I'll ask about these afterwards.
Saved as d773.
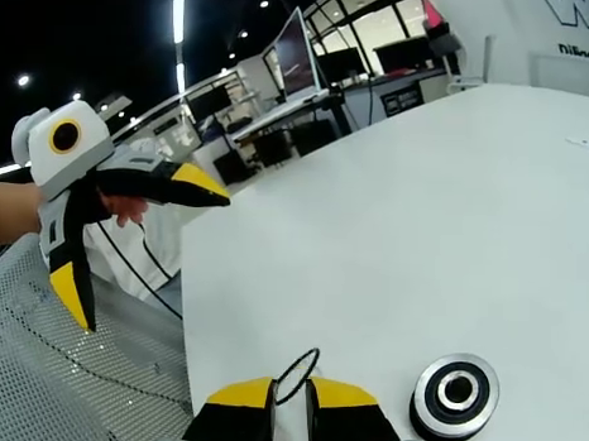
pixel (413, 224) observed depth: 22.8 cm.
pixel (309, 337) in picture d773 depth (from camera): 16.9 cm.
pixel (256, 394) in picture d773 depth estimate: 8.3 cm.
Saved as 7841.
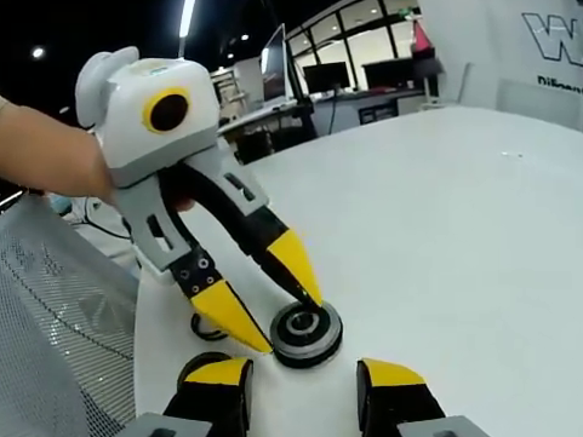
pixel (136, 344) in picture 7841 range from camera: 17.4 cm.
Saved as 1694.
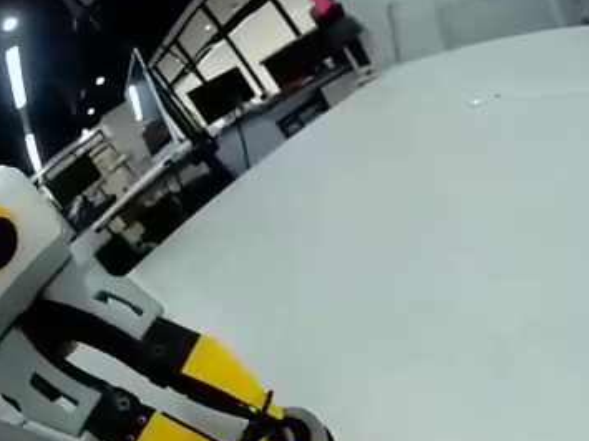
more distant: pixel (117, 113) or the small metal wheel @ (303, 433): Pixel (117, 113).
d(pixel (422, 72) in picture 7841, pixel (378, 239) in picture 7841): 225.6 cm.
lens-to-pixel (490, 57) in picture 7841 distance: 101.8 cm.
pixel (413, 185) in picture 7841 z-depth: 29.1 cm.
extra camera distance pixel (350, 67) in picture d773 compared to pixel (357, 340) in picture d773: 184.0 cm.
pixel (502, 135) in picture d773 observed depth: 31.4 cm.
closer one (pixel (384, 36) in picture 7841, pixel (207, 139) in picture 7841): Pixel (207, 139) in picture 7841.
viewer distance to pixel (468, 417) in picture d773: 7.1 cm.
